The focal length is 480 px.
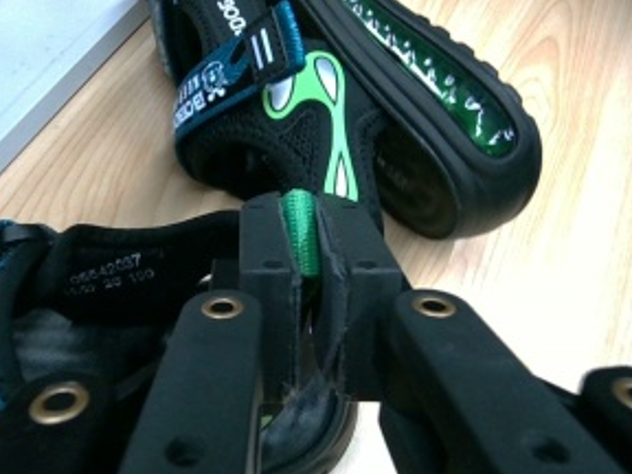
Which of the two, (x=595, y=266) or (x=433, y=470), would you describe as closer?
(x=433, y=470)

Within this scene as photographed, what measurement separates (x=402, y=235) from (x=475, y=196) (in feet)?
0.184

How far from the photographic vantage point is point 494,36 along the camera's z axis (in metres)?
0.278

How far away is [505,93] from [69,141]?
0.568 ft

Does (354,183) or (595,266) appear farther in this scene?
(595,266)

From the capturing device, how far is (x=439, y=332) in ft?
0.237

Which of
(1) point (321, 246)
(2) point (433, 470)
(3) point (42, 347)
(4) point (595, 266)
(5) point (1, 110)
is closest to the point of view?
(2) point (433, 470)

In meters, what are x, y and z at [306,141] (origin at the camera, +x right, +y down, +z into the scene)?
(-0.003, -0.029, 0.146)

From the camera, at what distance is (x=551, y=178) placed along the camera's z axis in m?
0.235

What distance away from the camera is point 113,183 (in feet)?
0.638

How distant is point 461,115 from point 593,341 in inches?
4.39

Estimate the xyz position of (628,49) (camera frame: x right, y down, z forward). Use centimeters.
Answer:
(17.6, -10.6, 29.0)

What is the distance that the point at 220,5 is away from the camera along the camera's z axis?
15.7 cm

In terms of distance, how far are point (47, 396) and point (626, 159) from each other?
272 millimetres

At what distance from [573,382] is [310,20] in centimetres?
16.3

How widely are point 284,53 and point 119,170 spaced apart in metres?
0.096

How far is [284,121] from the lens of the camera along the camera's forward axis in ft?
0.480

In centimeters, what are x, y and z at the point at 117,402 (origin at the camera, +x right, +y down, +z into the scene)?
(-2.6, 2.2, 6.0)

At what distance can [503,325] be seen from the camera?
196 millimetres

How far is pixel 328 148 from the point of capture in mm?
146

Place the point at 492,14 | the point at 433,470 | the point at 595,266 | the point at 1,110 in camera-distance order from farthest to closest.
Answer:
the point at 492,14
the point at 595,266
the point at 1,110
the point at 433,470

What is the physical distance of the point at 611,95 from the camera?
10.61 inches

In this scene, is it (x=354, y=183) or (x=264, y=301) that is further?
(x=354, y=183)
